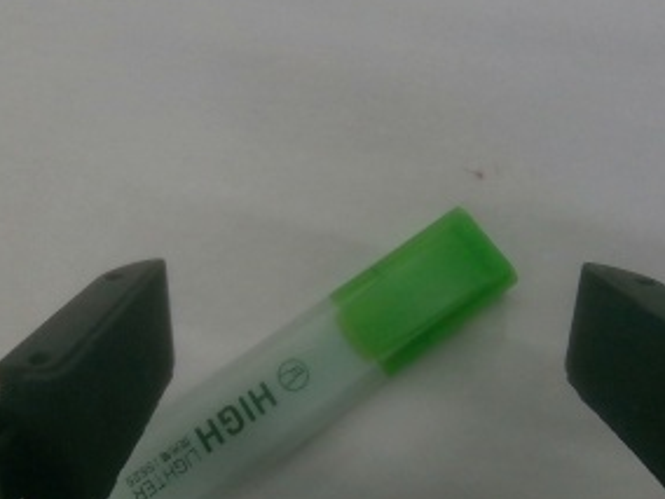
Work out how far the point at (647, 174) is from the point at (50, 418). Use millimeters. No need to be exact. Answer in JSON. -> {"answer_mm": 152}
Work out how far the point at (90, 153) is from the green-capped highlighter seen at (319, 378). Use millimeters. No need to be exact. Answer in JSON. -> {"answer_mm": 97}
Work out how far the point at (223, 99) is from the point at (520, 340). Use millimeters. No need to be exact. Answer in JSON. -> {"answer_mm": 108}
